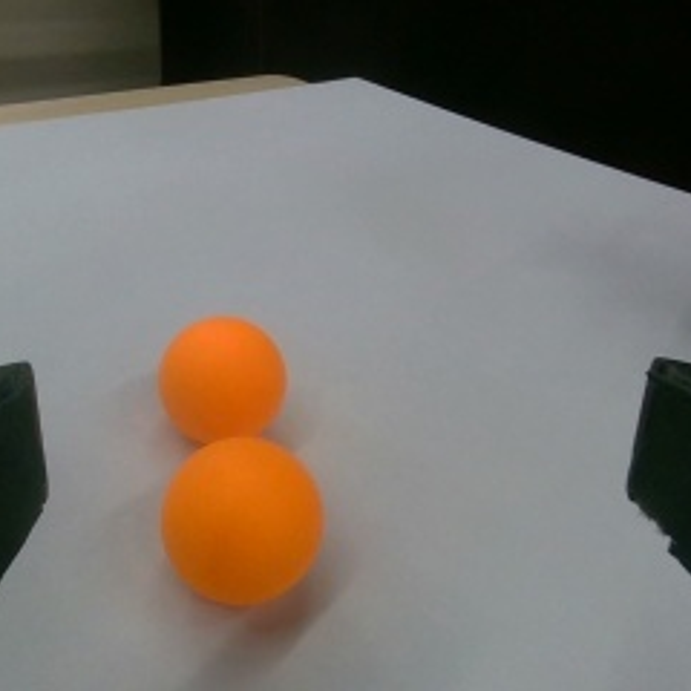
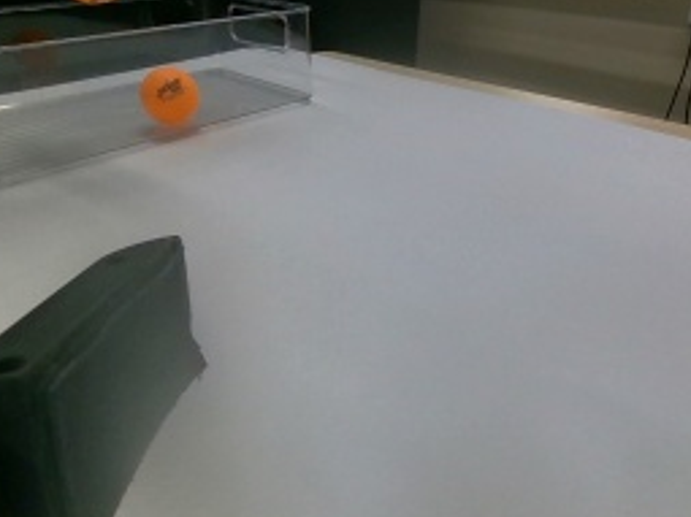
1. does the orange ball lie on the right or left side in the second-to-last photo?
left
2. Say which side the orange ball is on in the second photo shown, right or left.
left
